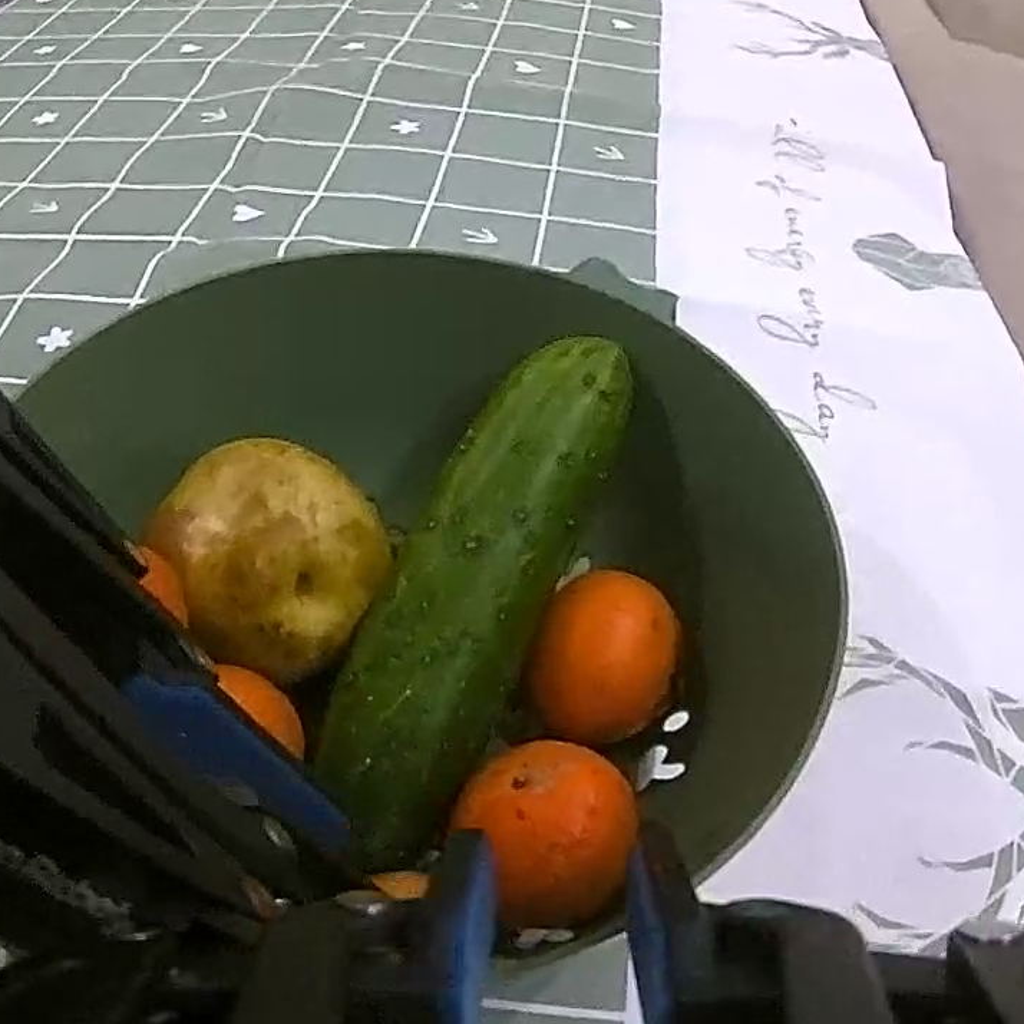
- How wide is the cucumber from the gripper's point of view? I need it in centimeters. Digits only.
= 3.5
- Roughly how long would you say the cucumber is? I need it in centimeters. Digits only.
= 12.9
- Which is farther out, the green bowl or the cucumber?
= green bowl
